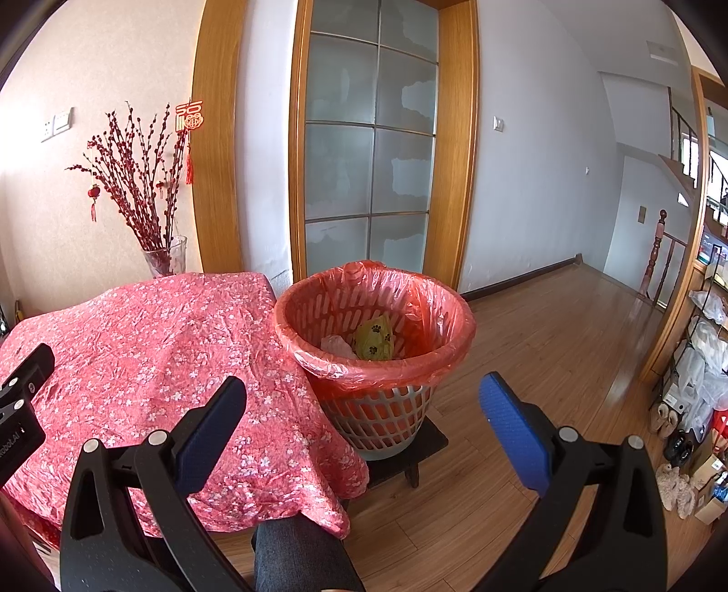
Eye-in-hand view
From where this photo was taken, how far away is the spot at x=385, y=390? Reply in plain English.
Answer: Judging by eye, the spot at x=385, y=390 is 32.3 cm from the camera.
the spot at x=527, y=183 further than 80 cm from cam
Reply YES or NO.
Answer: YES
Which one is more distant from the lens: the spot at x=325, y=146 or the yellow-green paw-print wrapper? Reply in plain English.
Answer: Comparing the yellow-green paw-print wrapper and the spot at x=325, y=146, the more distant object is the spot at x=325, y=146.
